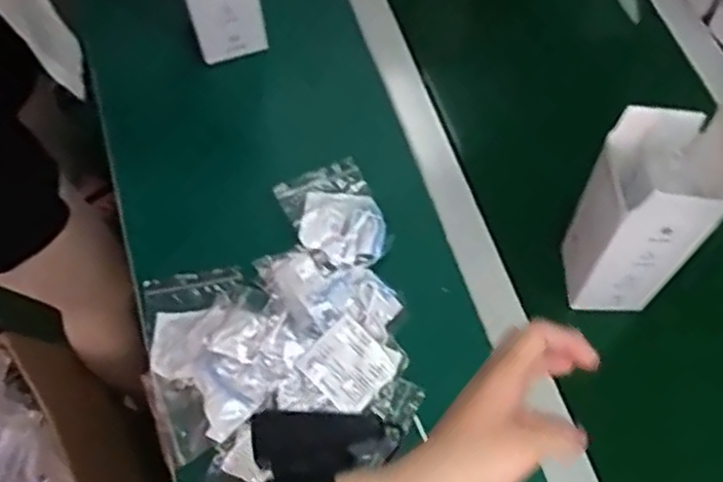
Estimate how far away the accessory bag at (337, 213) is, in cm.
70.2
